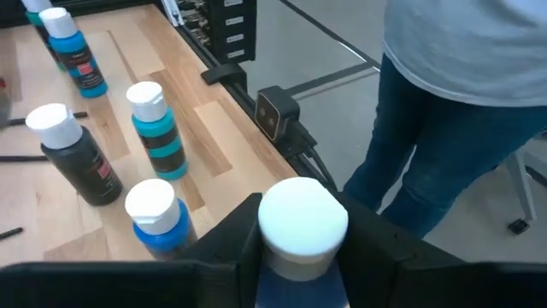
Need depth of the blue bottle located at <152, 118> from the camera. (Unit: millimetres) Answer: 223 millimetres
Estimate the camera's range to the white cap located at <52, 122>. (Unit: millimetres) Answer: 190 millimetres
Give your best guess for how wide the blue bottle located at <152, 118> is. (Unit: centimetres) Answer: 3 centimetres
